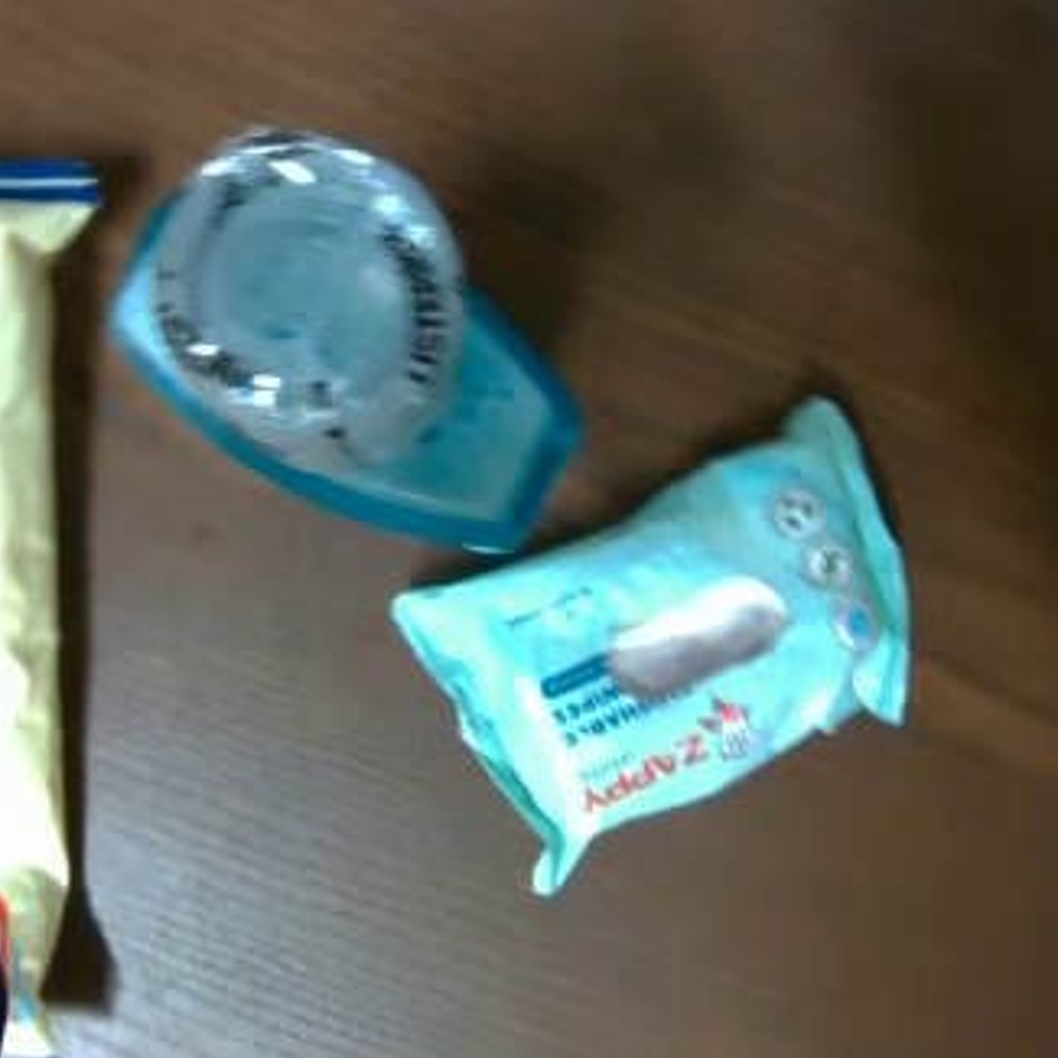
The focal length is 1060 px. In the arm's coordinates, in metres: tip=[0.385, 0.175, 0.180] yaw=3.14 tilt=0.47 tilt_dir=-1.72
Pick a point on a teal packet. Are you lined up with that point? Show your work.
Teal packet: pixel (691, 639)
Where the gripper would land: (453, 737)
Error right in the image ≈ 0.056 m
Error up in the image ≈ 0.027 m
Image right, in the arm's axes = (cos(yaw), sin(yaw)) = (cos(3.14), sin(3.14)) = (-1.000, 0.002)
Image up, in the arm's axes = (-sin(yaw), cos(yaw)) = (-0.002, -1.000)
Move = error right × image right + error up × image up = 0.056 × (-1.000, 0.002) + 0.027 × (-0.002, -1.000) = (-0.056, -0.027) m
Goal = tip + move = (0.385, 0.175) + (-0.056, -0.027) = (0.329, 0.148) m
Length of the move = √((-0.056)² + (-0.027)²) = 0.062 m
Lined up (within 0.02 m)? 0.062 ≥ 0.02, so no
